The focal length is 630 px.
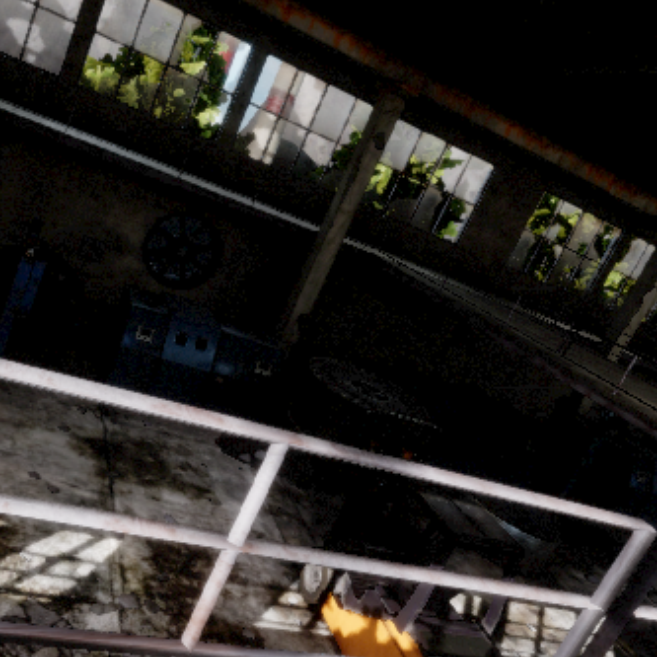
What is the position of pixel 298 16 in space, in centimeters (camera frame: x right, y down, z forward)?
(-67, -642, 1289)

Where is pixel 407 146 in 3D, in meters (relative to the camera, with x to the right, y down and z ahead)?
(2.86, -6.97, 24.61)

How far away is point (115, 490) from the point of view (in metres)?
8.96

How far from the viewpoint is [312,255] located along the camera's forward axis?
15.2m

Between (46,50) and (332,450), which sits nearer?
(332,450)

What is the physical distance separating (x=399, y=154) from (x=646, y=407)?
54.1ft

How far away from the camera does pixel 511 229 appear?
812 inches

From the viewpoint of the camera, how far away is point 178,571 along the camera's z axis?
8.02 metres

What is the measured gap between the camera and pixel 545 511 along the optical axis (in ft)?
45.2

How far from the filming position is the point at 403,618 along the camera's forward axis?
7.17 metres

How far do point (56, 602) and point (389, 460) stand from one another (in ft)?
21.8

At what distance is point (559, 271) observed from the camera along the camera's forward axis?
31744 mm

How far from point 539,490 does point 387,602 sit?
11.6 m

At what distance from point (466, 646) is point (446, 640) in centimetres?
25

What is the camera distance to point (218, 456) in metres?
11.4

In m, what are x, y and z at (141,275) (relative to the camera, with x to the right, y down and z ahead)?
(-5.14, -1.46, 16.58)

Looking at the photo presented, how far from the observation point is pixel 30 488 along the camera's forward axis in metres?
8.10

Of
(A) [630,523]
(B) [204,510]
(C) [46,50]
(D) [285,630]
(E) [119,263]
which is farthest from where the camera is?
(C) [46,50]

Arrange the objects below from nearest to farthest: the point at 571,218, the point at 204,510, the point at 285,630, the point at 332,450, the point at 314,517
1. the point at 332,450
2. the point at 285,630
3. the point at 204,510
4. the point at 314,517
5. the point at 571,218

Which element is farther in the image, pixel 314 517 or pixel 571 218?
pixel 571 218

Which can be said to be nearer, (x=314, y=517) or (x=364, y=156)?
(x=314, y=517)

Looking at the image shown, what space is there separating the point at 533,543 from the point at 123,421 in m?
7.91

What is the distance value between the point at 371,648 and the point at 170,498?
370 centimetres
